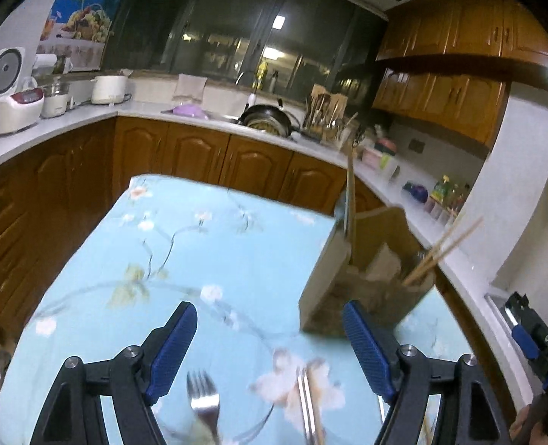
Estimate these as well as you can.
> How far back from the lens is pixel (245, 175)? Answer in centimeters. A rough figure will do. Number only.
119
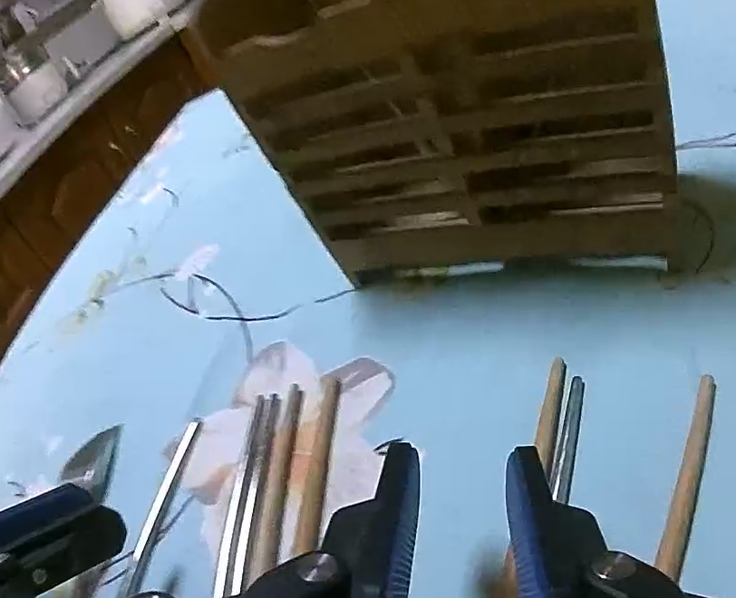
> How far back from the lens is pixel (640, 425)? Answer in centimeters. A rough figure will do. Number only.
14
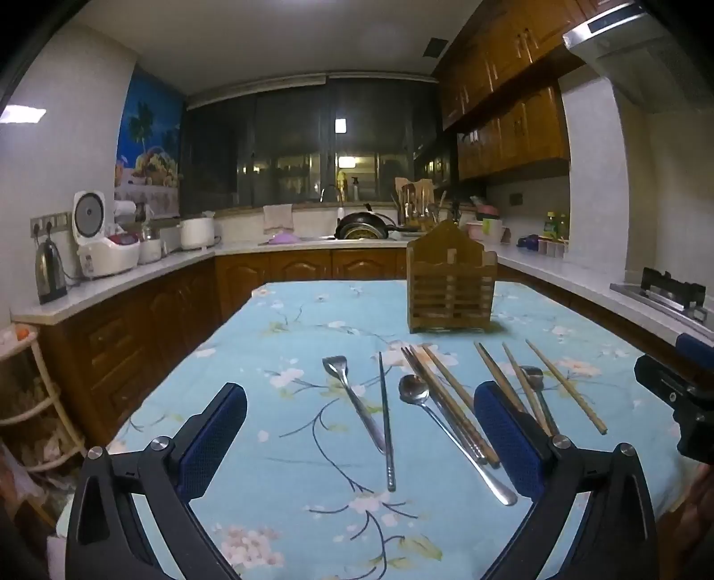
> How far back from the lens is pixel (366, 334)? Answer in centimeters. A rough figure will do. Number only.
46
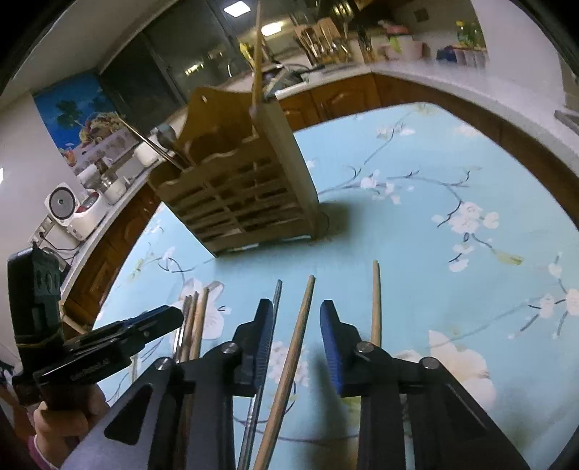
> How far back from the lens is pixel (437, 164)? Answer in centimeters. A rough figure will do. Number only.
21
